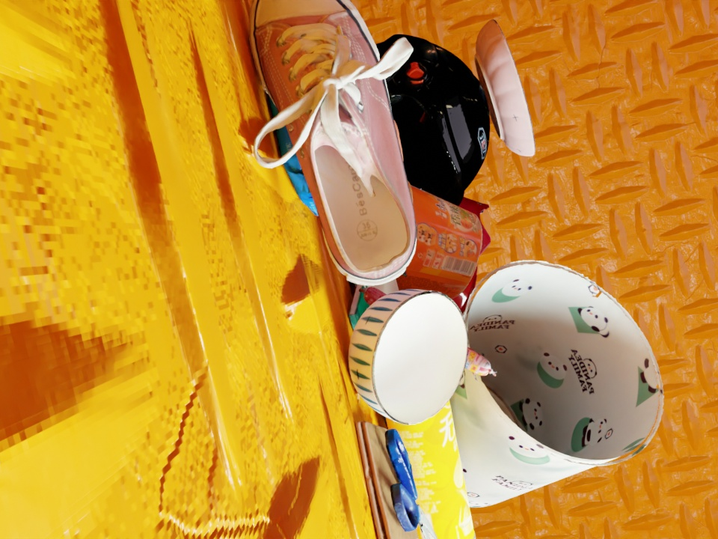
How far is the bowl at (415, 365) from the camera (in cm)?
60.9
